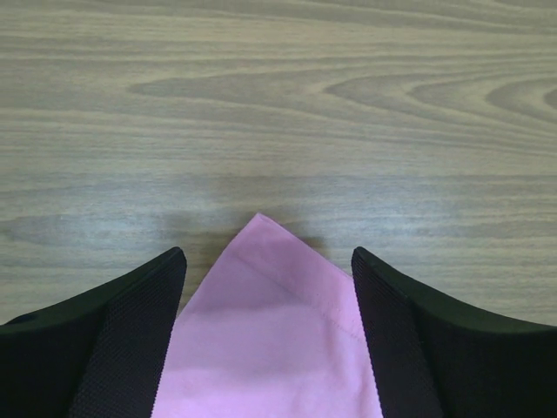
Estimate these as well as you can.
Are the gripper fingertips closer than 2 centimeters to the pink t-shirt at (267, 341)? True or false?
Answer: False.
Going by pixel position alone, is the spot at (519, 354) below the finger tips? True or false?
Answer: True.
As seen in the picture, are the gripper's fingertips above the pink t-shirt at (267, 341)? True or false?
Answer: True.
